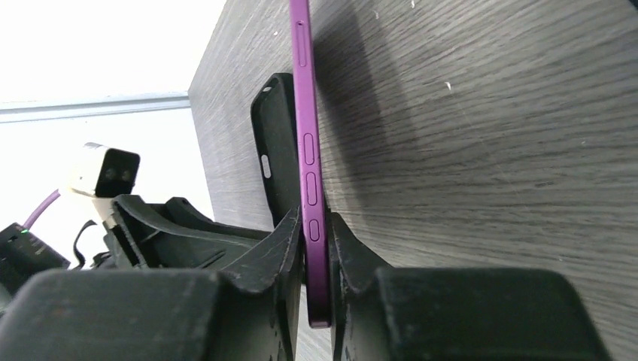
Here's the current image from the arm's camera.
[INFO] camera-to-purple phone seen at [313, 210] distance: 11.2 centimetres
